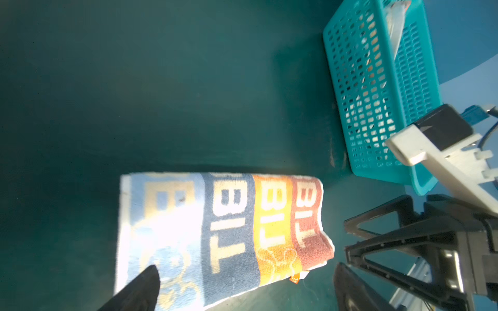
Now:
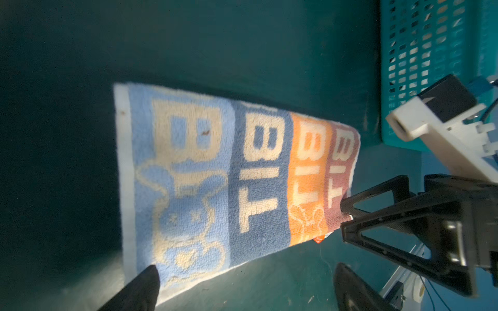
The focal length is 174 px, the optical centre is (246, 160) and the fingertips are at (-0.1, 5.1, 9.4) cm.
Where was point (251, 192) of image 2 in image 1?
[221, 239]
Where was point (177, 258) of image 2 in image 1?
[159, 298]
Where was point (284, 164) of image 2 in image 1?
[249, 215]
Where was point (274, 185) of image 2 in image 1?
[241, 232]
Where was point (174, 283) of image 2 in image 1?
out of view
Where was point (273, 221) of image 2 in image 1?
[241, 263]
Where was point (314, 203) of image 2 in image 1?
[283, 245]
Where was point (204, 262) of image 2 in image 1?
[182, 302]
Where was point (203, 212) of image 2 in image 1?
[180, 258]
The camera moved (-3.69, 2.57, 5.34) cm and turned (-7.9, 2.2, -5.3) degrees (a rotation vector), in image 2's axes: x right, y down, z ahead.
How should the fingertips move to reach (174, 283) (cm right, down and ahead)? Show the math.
Same point in image 1: out of view, so can't triangulate
Depth ≈ 12.1 cm
Right of the camera ≈ -5.0 cm
Down from the camera ≈ 7.9 cm
From the fingertips = (right, down, depth) - fingertips = (-5.0, 7.9, 12.1) - (-0.1, 5.1, 9.4) = (-4.9, 2.8, 2.7) cm
Between the fingers? no
